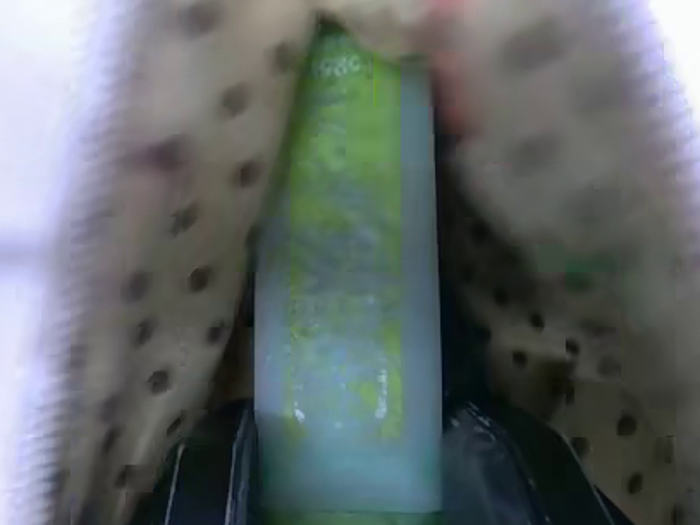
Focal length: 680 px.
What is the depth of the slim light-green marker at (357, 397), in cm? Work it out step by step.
Actual size ≈ 2.3 cm
Endpoints: (255, 398), (441, 397)
Size in the image = √((441 - 255)² + (398 - 397)²) = 186 px
Depth = focal length × actual size / size in the image = 680 × 2.3 / 186 = 8.4 cm
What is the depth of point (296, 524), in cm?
8.3
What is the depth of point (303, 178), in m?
0.081
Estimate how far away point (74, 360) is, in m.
0.066
